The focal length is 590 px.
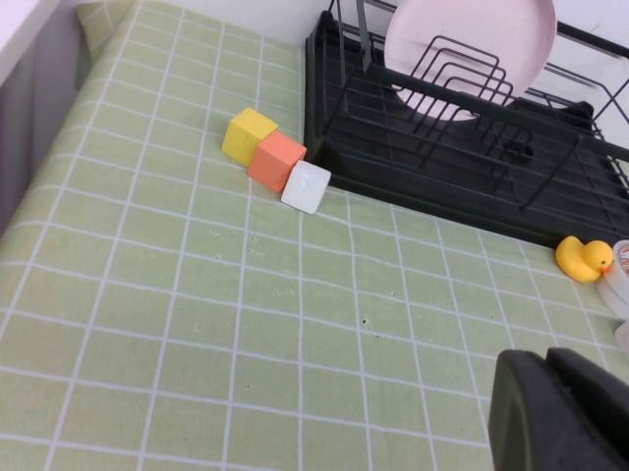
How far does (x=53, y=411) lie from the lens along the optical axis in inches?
13.56

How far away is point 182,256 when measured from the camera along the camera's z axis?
455 millimetres

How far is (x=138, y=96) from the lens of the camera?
0.571 m

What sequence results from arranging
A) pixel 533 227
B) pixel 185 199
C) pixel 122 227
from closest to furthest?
1. pixel 122 227
2. pixel 185 199
3. pixel 533 227

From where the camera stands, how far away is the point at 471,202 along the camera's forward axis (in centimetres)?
60.0

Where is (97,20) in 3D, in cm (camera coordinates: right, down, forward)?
(-25.2, -26.6, 70.8)

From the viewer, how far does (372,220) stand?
0.564 meters

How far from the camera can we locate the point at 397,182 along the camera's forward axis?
0.580 m

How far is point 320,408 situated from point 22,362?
190mm

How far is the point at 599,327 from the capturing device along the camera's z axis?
22.49 inches

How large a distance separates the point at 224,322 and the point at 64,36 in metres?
0.495

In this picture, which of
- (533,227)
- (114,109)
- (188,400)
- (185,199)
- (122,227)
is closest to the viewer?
(188,400)

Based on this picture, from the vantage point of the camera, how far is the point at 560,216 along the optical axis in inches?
25.19

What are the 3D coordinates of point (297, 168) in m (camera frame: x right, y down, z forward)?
(-0.012, -0.067, 0.521)

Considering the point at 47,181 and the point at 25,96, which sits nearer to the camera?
the point at 47,181

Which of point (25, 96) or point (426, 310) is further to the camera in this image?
point (25, 96)

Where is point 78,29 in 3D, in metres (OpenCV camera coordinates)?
(-0.289, -0.267, 0.743)

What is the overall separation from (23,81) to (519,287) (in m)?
0.600

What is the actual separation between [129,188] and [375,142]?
25.7cm

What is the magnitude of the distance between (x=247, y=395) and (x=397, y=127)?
0.374 meters

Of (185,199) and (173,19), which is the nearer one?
(185,199)

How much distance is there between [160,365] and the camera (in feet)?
1.269

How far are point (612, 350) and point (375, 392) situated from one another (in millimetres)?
263
